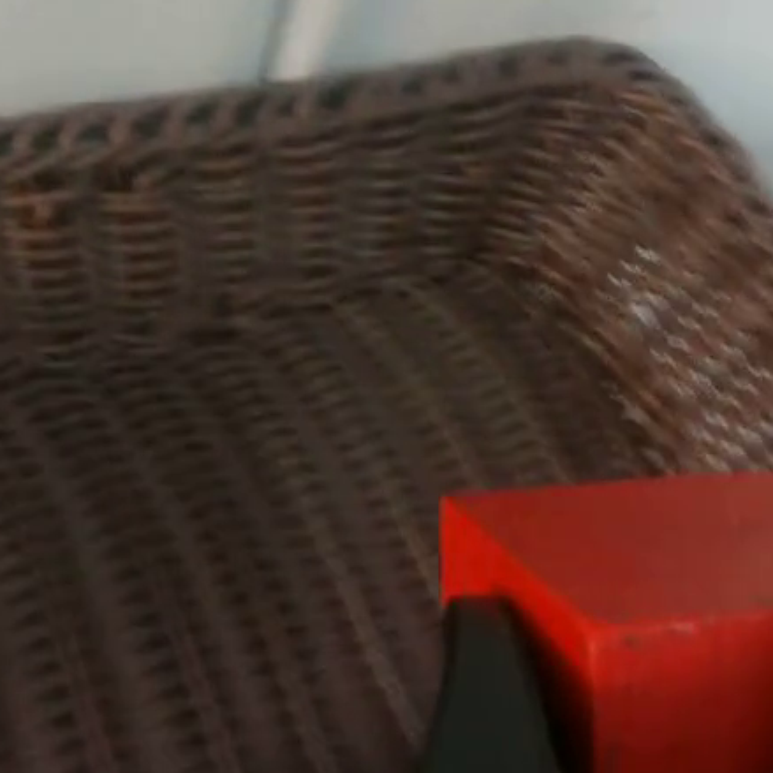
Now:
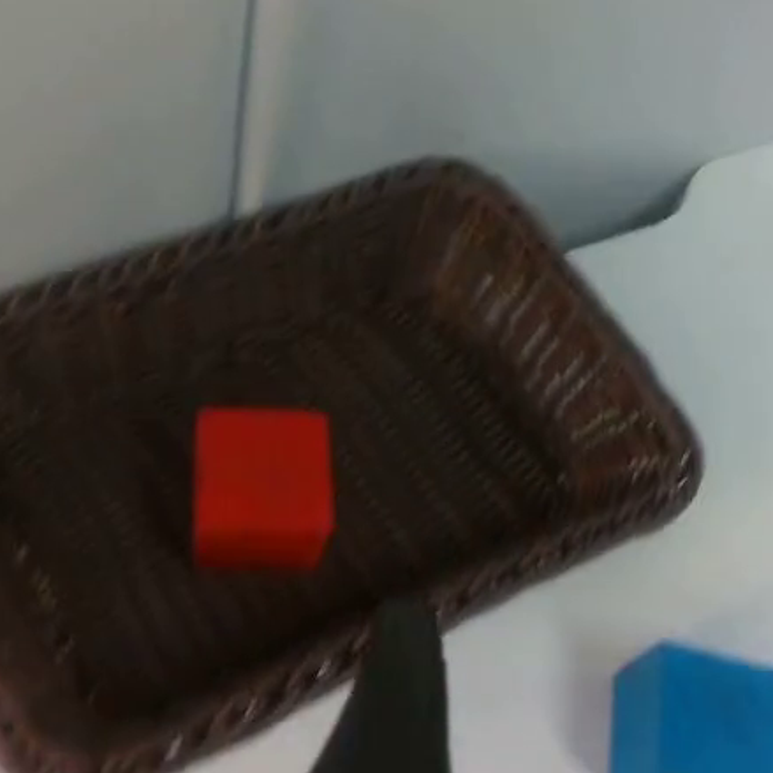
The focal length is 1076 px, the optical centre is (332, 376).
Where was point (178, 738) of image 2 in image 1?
out of view
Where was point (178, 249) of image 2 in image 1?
[162, 119]
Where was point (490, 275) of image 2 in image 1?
[653, 245]
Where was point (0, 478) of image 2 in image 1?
out of view
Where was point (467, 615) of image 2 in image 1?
out of view
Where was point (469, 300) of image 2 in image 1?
[610, 280]
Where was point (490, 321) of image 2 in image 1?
[642, 320]
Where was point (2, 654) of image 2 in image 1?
out of view
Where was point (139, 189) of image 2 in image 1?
out of view
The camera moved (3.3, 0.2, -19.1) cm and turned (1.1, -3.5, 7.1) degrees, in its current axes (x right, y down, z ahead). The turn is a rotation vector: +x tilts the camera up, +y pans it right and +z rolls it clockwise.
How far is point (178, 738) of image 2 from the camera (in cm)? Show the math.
Same point in image 1: out of view, so can't triangulate
Depth by eye ≈ 34.6 cm
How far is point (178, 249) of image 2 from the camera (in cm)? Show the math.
Same point in image 1: (162, 119)
Lens distortion: small
With the camera's turn undone = (162, 119) rotated by (-1.1, 3.5, -7.1) degrees = (201, 161)
Shift in y = 161 - 249 = -88 px
Pixels from centre = 161 - 376 = -215 px
Depth = (focal length · move down - pixels from centre · move ahead) / shift = (1076 · 0.2 - (-215) · (-19.1)) / (-88) = (215.2 - 4106.5) / (-88) = -3891.3 / (-88) = 44.2 cm
